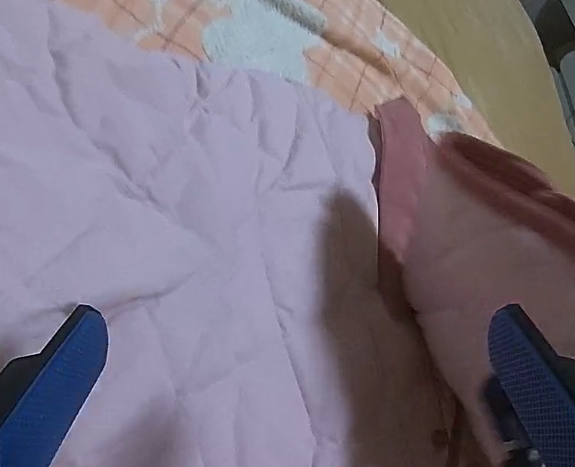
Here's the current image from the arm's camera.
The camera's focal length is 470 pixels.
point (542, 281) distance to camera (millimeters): 211
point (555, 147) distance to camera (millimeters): 932
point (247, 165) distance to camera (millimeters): 257
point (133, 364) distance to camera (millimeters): 177
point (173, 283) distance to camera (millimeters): 199
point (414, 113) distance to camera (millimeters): 391
